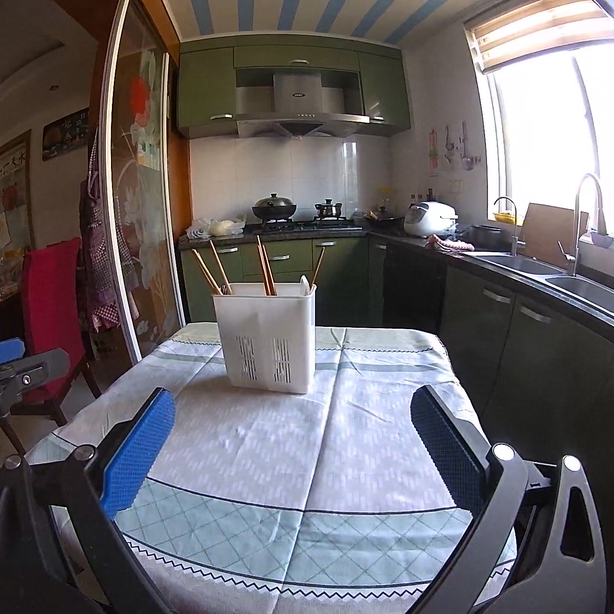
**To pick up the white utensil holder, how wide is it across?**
about 140 millimetres

